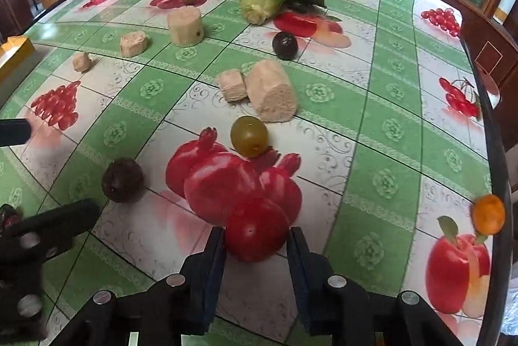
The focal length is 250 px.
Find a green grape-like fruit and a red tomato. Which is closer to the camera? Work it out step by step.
Green grape-like fruit: at (249, 136), depth: about 14.4 cm
Red tomato: at (254, 233), depth: about 10.3 cm
Depths: 10.3 < 14.4
Closer: red tomato
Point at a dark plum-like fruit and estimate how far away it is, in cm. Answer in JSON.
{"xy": [284, 45], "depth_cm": 19.3}
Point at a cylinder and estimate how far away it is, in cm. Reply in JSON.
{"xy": [185, 26], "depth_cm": 19.1}
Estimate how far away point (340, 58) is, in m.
0.213
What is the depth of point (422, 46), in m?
0.243
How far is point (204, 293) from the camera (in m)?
0.069
